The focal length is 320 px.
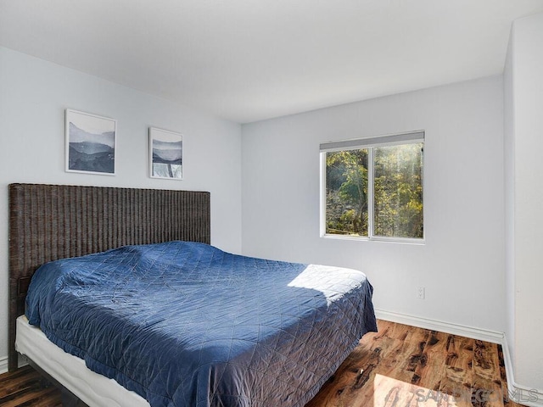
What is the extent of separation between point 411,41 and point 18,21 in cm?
266

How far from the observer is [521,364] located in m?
2.08

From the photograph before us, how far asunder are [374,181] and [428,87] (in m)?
1.08

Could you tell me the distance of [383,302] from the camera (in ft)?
11.6

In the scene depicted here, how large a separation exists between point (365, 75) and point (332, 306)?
207 centimetres

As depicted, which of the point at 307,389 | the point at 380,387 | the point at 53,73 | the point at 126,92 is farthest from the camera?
the point at 126,92

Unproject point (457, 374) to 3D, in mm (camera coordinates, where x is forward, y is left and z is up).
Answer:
(2387, -1370, -1258)

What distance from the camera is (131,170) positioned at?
331cm

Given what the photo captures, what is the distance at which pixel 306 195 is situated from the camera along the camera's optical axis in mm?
4125

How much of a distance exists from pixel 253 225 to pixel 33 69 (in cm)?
294

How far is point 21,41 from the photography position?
2359mm

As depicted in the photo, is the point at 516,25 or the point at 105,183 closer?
the point at 516,25

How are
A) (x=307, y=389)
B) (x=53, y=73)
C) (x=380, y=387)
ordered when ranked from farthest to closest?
(x=53, y=73) → (x=380, y=387) → (x=307, y=389)

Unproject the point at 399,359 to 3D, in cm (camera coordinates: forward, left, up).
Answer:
(261, -103, -126)

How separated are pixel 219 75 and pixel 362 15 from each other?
1419mm

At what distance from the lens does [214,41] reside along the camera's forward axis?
7.63 feet

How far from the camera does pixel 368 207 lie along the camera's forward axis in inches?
147

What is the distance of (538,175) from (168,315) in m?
2.39

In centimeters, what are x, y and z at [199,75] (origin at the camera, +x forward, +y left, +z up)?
(298, 66, 117)

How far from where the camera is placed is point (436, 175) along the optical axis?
324 centimetres

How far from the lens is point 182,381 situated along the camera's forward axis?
1.33 metres

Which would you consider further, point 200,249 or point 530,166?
point 200,249

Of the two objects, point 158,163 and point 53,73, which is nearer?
point 53,73
